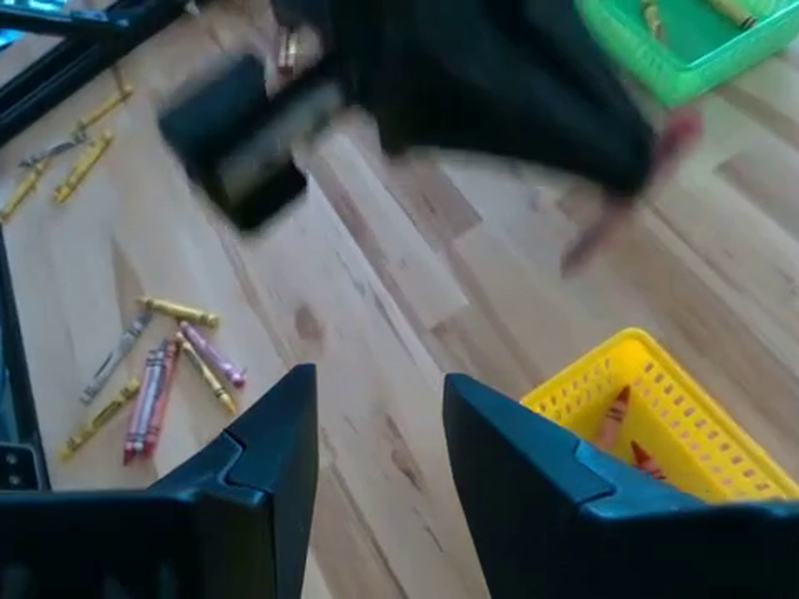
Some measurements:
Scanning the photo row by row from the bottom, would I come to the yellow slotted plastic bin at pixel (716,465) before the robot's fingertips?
Yes.
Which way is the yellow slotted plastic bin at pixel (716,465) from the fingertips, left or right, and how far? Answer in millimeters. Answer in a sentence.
The sideways correction needed to align the end effector with the yellow slotted plastic bin at pixel (716,465) is 180 mm right.
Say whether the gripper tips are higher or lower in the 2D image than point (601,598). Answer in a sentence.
In the 2D image, the gripper tips appear higher than point (601,598).
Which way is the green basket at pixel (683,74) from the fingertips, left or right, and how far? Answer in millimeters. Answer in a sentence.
The sideways correction needed to align the end effector with the green basket at pixel (683,74) is 199 mm right.
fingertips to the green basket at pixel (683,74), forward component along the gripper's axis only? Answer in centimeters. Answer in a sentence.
Moving straight along its axis, the tool tip reaches the level of the green basket at pixel (683,74) after 26.4 cm.
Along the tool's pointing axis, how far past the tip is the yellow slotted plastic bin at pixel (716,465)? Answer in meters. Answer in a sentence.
Measured along the approach axis, the fingertips are short of the yellow slotted plastic bin at pixel (716,465) by 0.132 m.
